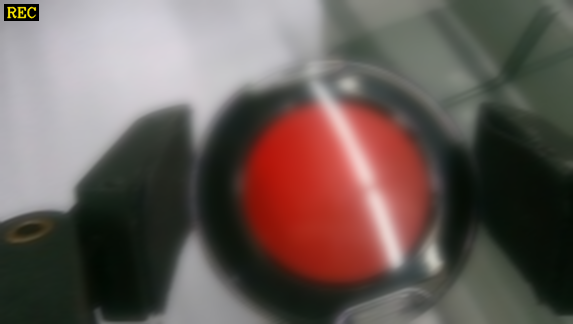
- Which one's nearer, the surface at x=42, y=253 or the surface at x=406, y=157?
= surface at x=42, y=253
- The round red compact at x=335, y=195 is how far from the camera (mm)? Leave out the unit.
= 87
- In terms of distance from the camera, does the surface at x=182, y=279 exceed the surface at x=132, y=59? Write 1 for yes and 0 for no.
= 0
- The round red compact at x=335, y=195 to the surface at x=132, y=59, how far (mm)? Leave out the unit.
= 141
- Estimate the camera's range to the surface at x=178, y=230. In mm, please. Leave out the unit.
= 88
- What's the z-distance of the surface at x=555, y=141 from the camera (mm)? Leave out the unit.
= 78
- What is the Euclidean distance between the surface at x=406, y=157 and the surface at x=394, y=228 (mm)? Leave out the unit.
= 14
